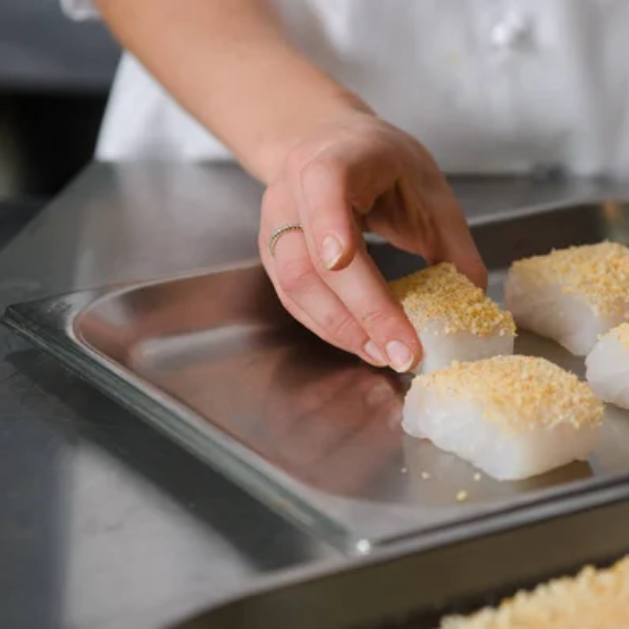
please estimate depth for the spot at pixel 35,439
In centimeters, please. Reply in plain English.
The image puts the spot at pixel 35,439 at a depth of 79.6 cm.

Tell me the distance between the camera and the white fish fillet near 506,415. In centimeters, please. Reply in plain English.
The image puts the white fish fillet near 506,415 at a depth of 76.5 cm.

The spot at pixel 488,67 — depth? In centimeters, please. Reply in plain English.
The depth of the spot at pixel 488,67 is 109.7 cm.

